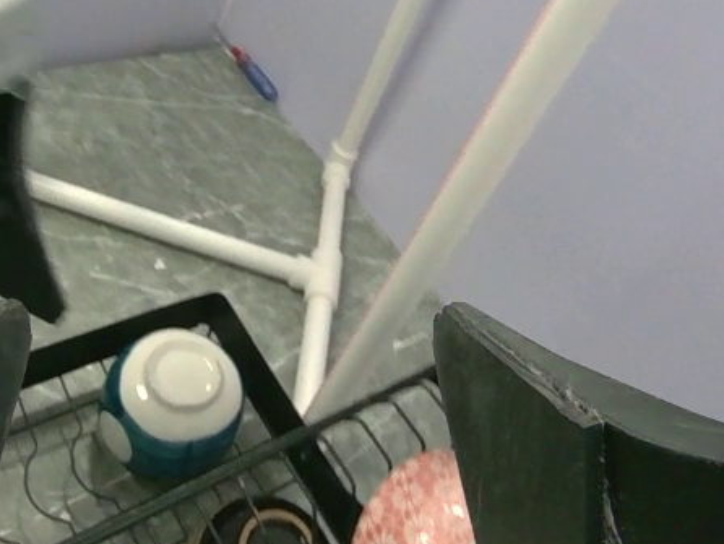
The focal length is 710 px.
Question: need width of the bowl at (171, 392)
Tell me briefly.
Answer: About 4.1 inches across.

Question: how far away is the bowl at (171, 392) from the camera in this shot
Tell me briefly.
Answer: About 20.1 inches from the camera.

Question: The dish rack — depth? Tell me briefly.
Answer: Approximately 11.2 inches.

